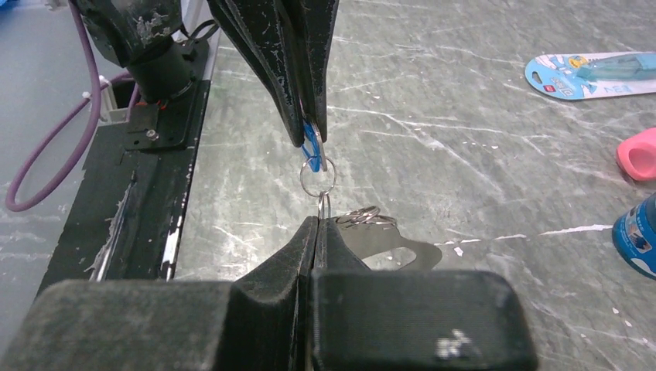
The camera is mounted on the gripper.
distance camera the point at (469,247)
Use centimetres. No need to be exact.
29 centimetres
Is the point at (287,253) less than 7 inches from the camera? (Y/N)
Y
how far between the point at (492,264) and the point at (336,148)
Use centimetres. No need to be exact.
19 centimetres
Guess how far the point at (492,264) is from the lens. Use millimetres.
284 millimetres
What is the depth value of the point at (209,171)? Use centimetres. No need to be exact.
36 centimetres
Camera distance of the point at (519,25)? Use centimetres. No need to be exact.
46 centimetres
